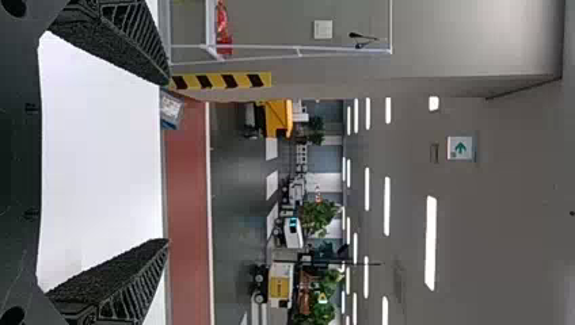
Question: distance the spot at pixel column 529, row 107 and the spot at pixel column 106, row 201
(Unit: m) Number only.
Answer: 2.72

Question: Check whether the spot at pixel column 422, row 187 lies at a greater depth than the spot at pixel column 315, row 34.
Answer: yes

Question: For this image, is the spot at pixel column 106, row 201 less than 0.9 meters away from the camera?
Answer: yes

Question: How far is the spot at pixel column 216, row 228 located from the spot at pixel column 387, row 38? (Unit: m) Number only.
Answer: 2.68

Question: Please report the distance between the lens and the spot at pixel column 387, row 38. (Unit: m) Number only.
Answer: 1.96

